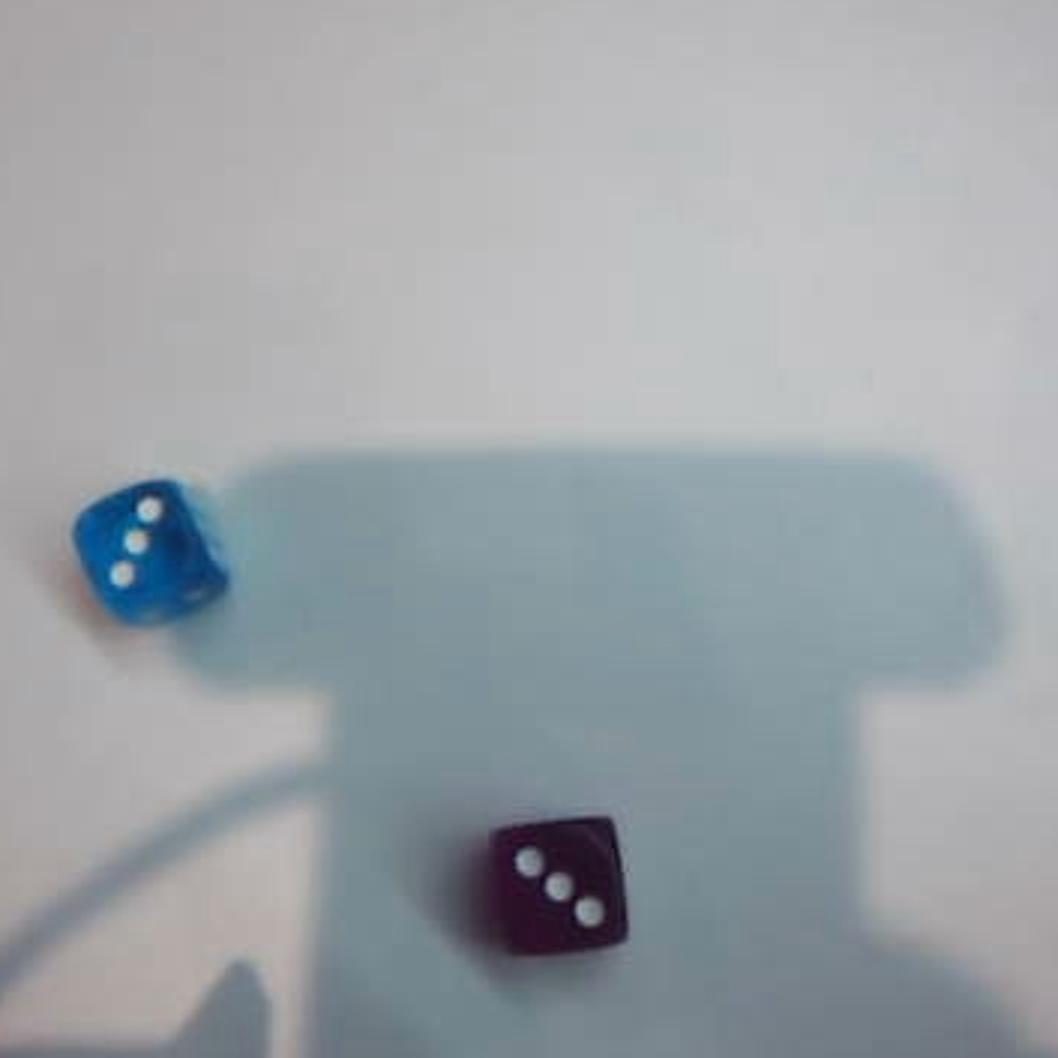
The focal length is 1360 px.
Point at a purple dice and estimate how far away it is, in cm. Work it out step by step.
Location: (558, 897)
Edge pixels: (490, 894), (621, 879)
Apparent span = √((621 − 490)² + (894 − 879)²) = 132 px
Actual span ≈ 1.2 cm
Depth = focal length × actual span / apparent span = 1360 × 1.2 / 132 = 12.4 cm
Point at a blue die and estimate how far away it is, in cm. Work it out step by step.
Location: (151, 558)
Edge pixels: (117, 491), (179, 615)
Apparent span = √((179 − 117)² + (615 − 491)²) = 139 px
Actual span ≈ 1.4 cm
Depth = focal length × actual span / apparent span = 1360 × 1.4 / 139 = 13.7 cm
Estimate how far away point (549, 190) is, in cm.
15.3
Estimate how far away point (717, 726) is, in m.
0.140
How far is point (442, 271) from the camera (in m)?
0.151
